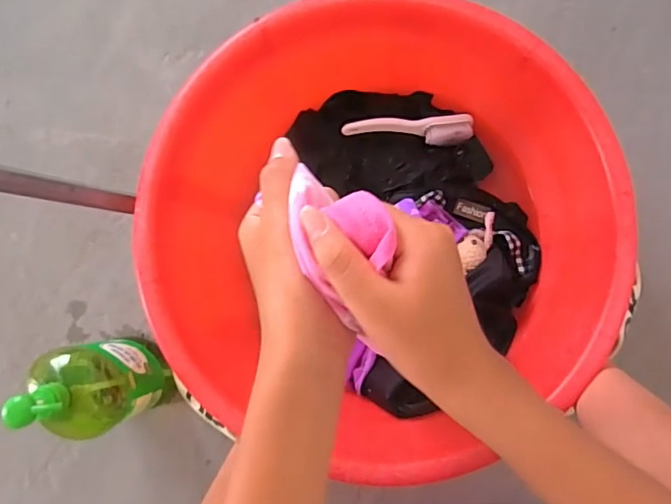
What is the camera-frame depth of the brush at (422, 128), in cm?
73.5
